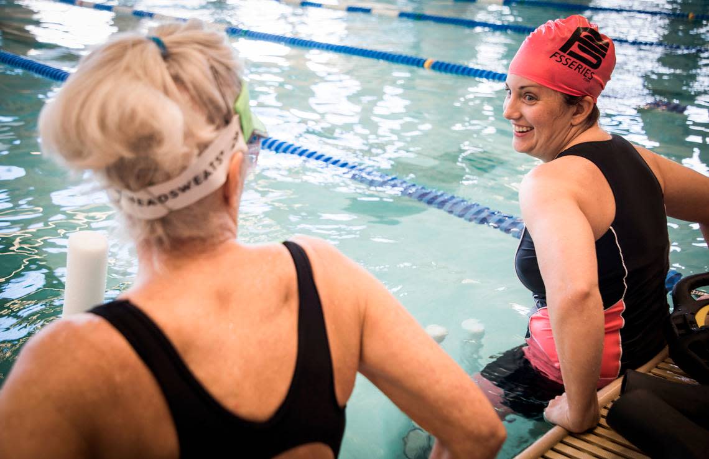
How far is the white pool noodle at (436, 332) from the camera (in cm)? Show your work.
Edge pixels: (428, 325), (444, 340)
Physical size ≈ 11.3 cm
Apparent size = √((444 − 428)² + (340 − 325)²) = 22 px
Focal length ≈ 640 px
Depth = focal length × physical size / apparent size = 640 × 11.3 / 22 = 328.7 cm
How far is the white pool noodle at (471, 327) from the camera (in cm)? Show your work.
Edge pixels: (461, 327), (484, 327)
Physical size ≈ 12.8 cm
Apparent size = 484 − 461 = 23 px
Depth = focal length × physical size / apparent size = 640 × 12.8 / 23 = 356.2 cm
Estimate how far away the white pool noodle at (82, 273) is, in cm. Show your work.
Edge pixels: (89, 230), (83, 312)
Physical size ≈ 22.6 cm
Apparent size = √((89 − 83)² + (312 − 230)²) = 82 px
Depth = focal length × physical size / apparent size = 640 × 22.6 / 82 = 176.4 cm
